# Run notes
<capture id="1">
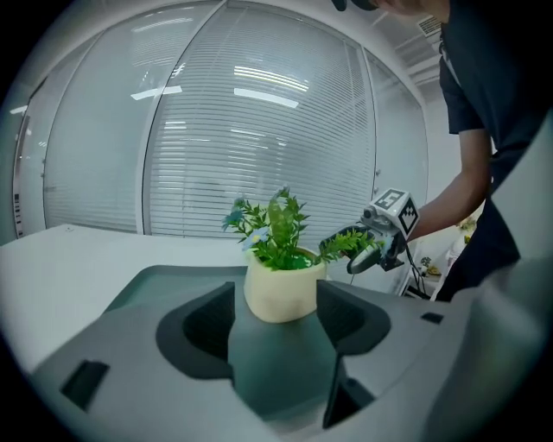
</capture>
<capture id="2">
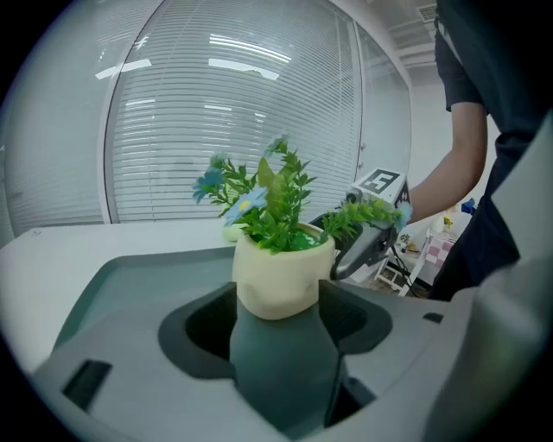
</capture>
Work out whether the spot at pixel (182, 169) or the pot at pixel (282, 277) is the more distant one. the spot at pixel (182, 169)
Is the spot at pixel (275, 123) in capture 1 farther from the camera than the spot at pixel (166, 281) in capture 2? yes
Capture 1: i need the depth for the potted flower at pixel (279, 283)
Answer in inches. 5.7 in
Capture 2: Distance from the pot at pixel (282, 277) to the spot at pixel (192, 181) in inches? 16.4 in
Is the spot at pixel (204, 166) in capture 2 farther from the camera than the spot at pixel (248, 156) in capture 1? no
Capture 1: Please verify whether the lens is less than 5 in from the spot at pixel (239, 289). no
